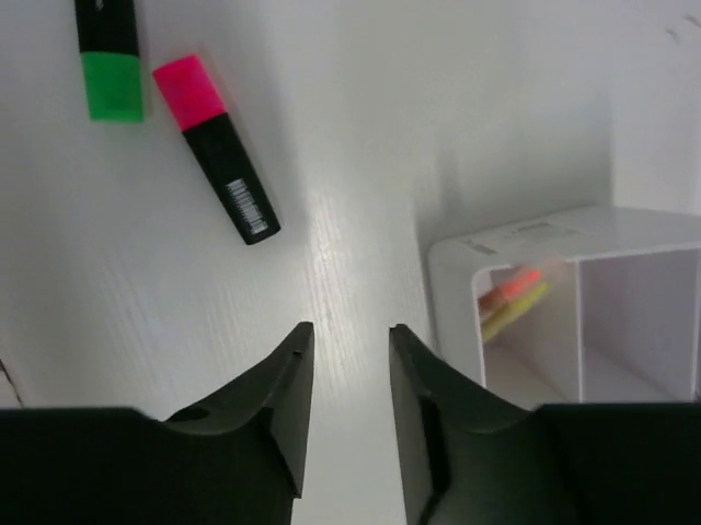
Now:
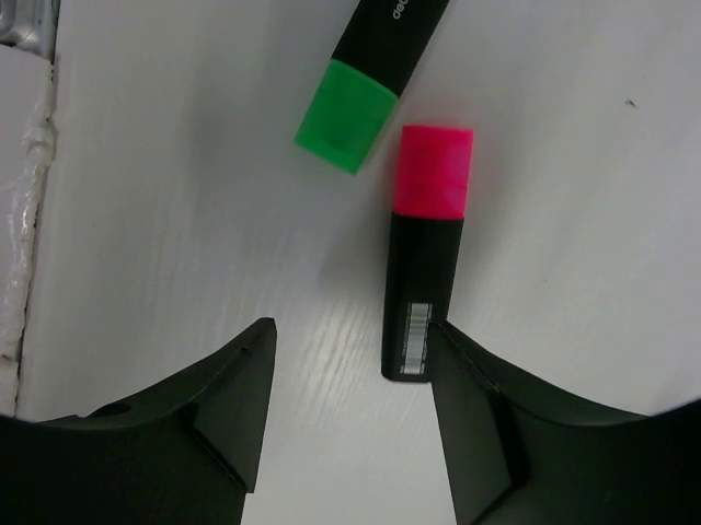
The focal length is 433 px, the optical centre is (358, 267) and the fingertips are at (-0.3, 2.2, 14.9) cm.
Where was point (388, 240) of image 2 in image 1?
[191, 151]
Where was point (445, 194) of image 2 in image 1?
[205, 101]
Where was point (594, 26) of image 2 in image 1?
out of view
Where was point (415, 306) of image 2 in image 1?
[231, 185]
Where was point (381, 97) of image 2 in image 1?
[128, 62]
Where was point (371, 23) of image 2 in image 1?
[90, 19]
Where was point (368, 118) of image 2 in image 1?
[129, 80]
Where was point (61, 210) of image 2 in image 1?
out of view
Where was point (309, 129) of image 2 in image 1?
[96, 106]
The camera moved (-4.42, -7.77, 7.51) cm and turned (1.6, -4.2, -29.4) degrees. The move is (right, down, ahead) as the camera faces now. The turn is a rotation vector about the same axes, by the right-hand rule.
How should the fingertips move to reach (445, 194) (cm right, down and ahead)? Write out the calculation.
In image 1: (205, 101)
Lens distortion: small
Corrected for the turn = (205, 101) rotated by (-1.6, 4.2, 29.4) degrees = (335, 72)
Disparity in y = 72 - 194 = -122 px
Pixels from centre = 72 - 267 = -195 px
Depth = (focal length × move down - pixels from centre × move ahead) / disparity = (433 × (-7.77) - (-195) × 7.51) / (-122) = (-3364.41 - (-1464.45)) / (-122) = -1899.96 / (-122) = 15.6 cm
Right of the camera = (x - centre x) × depth / focal length = (445 - 358) × 15.6 / 433 = 3.1 cm
Down from the camera = (y - centre y) × depth / focal length = (194 - 267) × 15.6 / 433 = -2.6 cm
From the fingertips = (right, down, depth) - fingertips = (3.1, -2.6, 15.6) - (-0.3, 2.2, 14.9) = (3.4, -4.8, 0.7) cm
Between the fingers? no
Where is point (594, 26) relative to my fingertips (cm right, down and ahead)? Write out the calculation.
In image 1: out of view, so can't triangulate
Estimated depth ≈ 15.3 cm
Right of the camera ≈ 8.5 cm
Down from the camera ≈ -8.7 cm
From the fingertips = (right, down, depth) - fingertips = (8.5, -8.7, 15.3) - (-0.3, 2.2, 14.9) = (8.8, -10.9, 0.4) cm
Between the fingers? no
